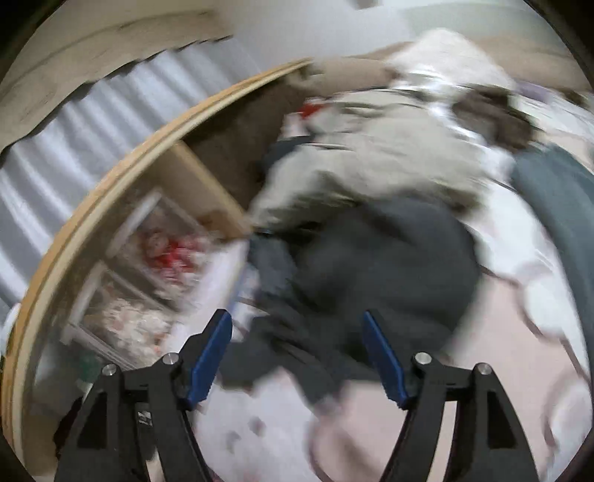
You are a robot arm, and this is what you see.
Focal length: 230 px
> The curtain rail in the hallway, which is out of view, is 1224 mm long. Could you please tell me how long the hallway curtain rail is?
1224 mm
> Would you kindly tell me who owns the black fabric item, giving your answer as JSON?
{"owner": null, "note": "Sorry, the photo does not show who owns it."}
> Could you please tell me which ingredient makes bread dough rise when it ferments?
Yeast
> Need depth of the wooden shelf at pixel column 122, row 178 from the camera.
About 24.4 cm
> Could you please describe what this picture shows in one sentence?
A gripper with blue-tipped fingers reaches over a patterned surface with rumpled clothes piled on it, beside a wood-edged shelf unit holding clear containers.
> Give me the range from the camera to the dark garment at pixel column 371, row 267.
About 21.7 cm
